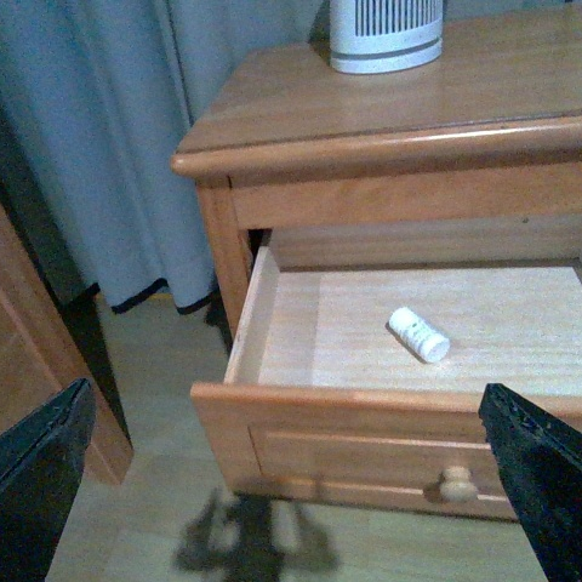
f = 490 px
I'd like to know the vertical offset, gripper frame, from my fingers' line to the knob at 456,488. No need to be exact. Say it as you would aloud.
down by two hundred six millimetres
How far the fingers are from the bottle? No need to be exact. Say it as you would aloud.
three hundred eighty-two millimetres
What forward distance along the approach axis separates the fingertips from the knob at 456,488? No need to be exact. Say it as you would aloud.
one hundred forty millimetres
Sideways distance, fingertips to the knob at 456,488? No need to be exact. Say it as you would aloud.
right by one hundred thirty-seven millimetres
